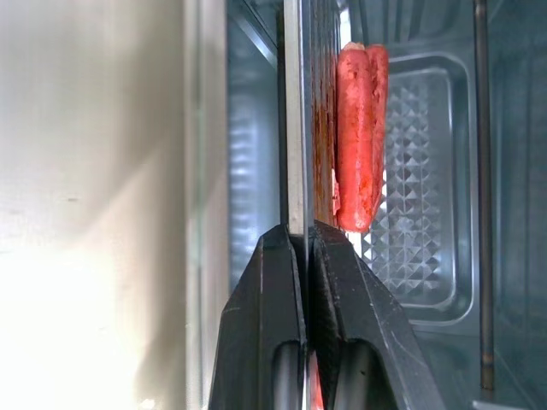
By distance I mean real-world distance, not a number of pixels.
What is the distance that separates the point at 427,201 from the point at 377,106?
0.440 feet

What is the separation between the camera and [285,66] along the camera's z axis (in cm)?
8.4

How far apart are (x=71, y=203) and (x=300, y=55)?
100 mm

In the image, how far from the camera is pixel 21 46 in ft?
0.36

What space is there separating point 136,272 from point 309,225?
105 millimetres

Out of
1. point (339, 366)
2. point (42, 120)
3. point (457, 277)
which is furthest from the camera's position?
point (457, 277)

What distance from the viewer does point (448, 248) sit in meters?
0.26

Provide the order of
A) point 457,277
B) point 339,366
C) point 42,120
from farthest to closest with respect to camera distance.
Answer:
point 457,277 > point 42,120 > point 339,366

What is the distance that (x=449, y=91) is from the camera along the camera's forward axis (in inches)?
10.31

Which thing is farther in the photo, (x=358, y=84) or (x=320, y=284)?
(x=358, y=84)

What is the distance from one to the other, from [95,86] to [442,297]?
0.27m

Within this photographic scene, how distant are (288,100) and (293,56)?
0.40 inches

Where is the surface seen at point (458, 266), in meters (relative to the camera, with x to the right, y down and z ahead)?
(0.145, 0.048, 0.256)

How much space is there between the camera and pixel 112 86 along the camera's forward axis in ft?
0.48

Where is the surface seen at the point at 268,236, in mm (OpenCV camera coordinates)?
(0, 7, 78)

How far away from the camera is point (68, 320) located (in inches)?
4.83

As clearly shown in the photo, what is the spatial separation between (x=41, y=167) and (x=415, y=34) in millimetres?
269

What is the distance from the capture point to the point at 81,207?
0.13 metres

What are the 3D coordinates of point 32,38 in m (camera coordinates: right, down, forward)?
(-0.081, -0.057, 0.114)

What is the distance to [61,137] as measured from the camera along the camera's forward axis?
0.12 meters

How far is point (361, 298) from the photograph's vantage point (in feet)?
0.21

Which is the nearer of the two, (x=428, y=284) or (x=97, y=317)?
(x=97, y=317)

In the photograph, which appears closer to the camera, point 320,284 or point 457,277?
point 320,284
